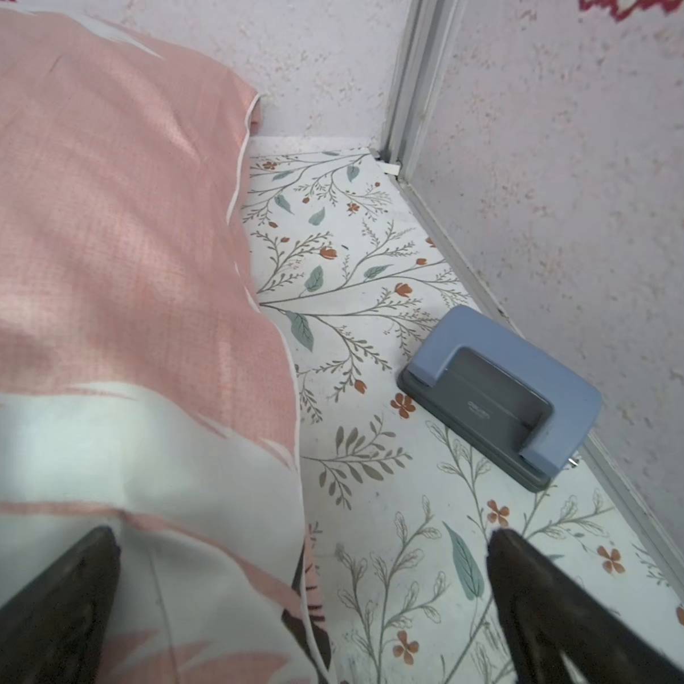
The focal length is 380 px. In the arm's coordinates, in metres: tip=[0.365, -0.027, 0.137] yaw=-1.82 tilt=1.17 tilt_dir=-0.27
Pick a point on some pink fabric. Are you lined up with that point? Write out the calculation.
Pink fabric: at (3, 240)
Where the gripper would land if lowered straight down: (294, 617)
Offset right in the picture ≈ -0.096 m
Offset up in the picture ≈ 0.073 m
Picture right, in the arm's axes = (cos(yaw), sin(yaw)) = (cos(-1.82), sin(-1.82)) = (-0.247, -0.969)
Picture up, in the arm's axes = (-sin(yaw), cos(yaw)) = (0.969, -0.247)
Move = offset right × picture right + offset up × picture up = -0.096 × (-0.247, -0.969) + 0.073 × (0.969, -0.247) = (0.094, 0.075) m
Goal = tip + move = (0.365, -0.027) + (0.094, 0.075) = (0.459, 0.048) m
Distance to move = √(0.094² + 0.075²) = 0.120 m
Lined up (within 0.02 m)? 0.120 ≥ 0.02, so no
